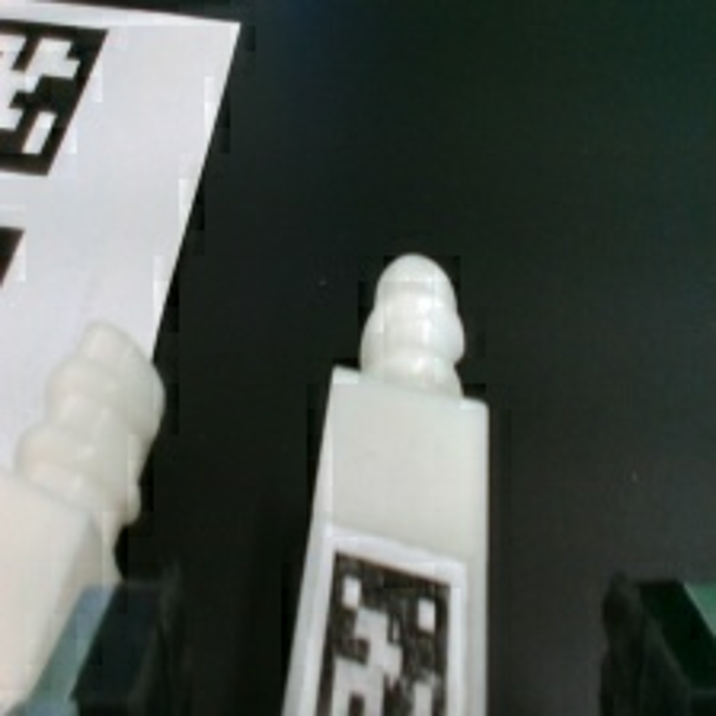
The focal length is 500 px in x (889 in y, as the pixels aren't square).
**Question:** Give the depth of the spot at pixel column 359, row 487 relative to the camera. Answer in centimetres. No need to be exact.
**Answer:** I'd estimate 9 cm.

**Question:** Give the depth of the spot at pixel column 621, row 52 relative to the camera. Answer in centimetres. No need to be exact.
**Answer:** I'd estimate 19 cm.

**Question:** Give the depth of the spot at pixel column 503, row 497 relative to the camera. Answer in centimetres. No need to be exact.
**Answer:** I'd estimate 12 cm.

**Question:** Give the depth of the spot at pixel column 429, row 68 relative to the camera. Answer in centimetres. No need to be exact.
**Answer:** I'd estimate 19 cm.

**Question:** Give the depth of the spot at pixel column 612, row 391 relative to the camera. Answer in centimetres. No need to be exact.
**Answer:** I'd estimate 14 cm.

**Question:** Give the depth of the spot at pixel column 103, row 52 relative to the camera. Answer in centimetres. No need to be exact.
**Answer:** I'd estimate 19 cm.

